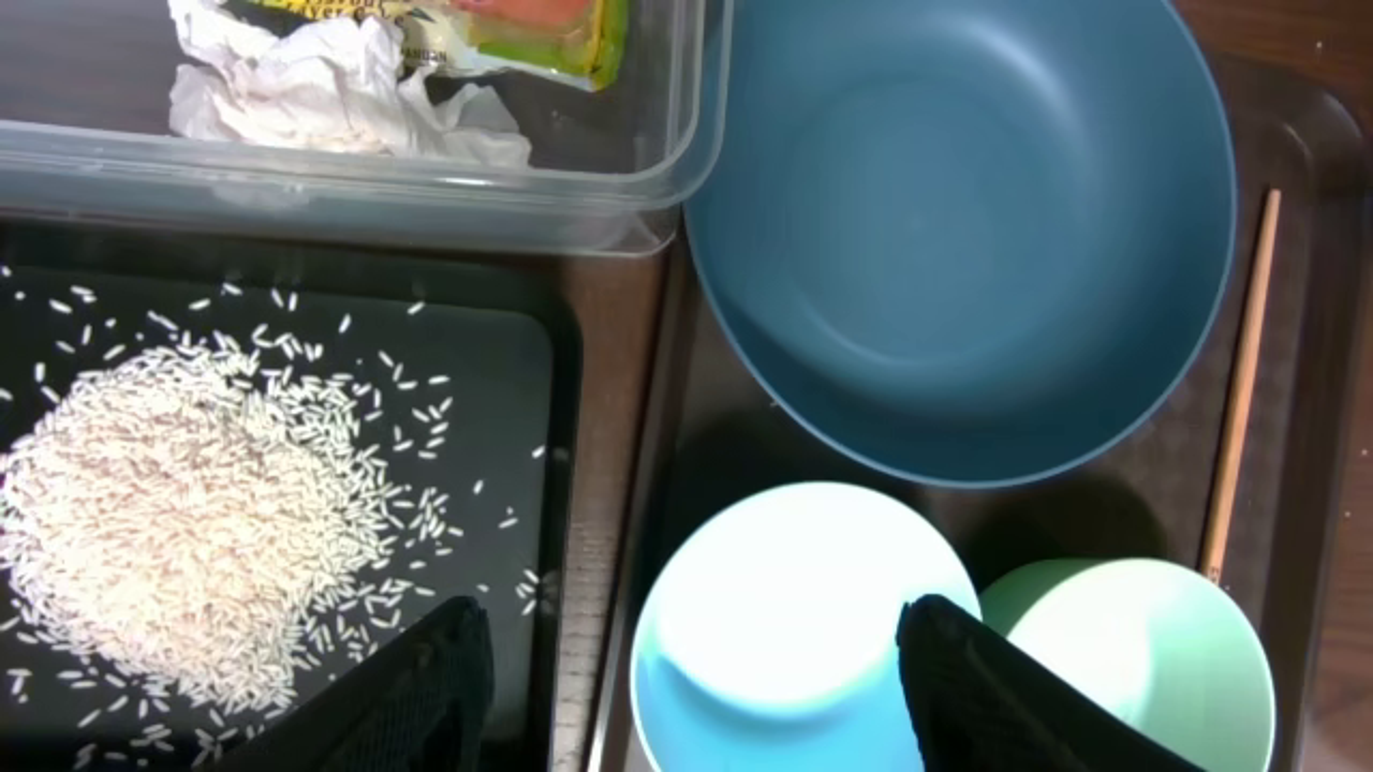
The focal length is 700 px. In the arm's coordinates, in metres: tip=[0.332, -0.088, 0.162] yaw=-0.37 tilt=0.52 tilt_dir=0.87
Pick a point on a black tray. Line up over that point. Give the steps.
Black tray: at (494, 335)
Going straight down, the gripper lands at: (604, 489)
Error right in the picture ~ -0.040 m
Error up in the picture ~ 0.057 m
Picture right, in the arm's axes = (cos(yaw), sin(yaw)) = (cos(-0.37), sin(-0.37)) = (0.932, -0.362)
Picture up, in the arm's axes = (-sin(yaw), cos(yaw)) = (0.362, 0.932)
Move = error right * picture right + error up * picture up = -0.040 * (0.932, -0.362) + 0.057 * (0.362, 0.932) = (-0.017, 0.068) m
New position = tip + move = (0.332, -0.088) + (-0.017, 0.068) = (0.315, -0.020) m
Distance to move = sqrt((-0.017)**2 + 0.068**2) = 0.070 m
Lined up before moving (within 0.02 m)? 0.070 >= 0.02, so no
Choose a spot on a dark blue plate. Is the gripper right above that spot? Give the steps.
Dark blue plate: at (960, 213)
Going straight down, the gripper lands at: (604, 489)
Error right in the picture ~ 0.142 m
Error up in the picture ~ 0.112 m
Picture right, in the arm's axes = (cos(yaw), sin(yaw)) = (cos(-0.37), sin(-0.37)) = (0.932, -0.362)
Picture up, in the arm's axes = (-sin(yaw), cos(yaw)) = (0.362, 0.932)
Move = error right * picture right + error up * picture up = 0.142 * (0.932, -0.362) + 0.112 * (0.362, 0.932) = (0.173, 0.053) m
New position = tip + move = (0.332, -0.088) + (0.173, 0.053) = (0.505, -0.035) m
Distance to move = sqrt(0.173**2 + 0.053**2) = 0.181 m
Lined up (within 0.02 m)? 0.181 >= 0.02, so no
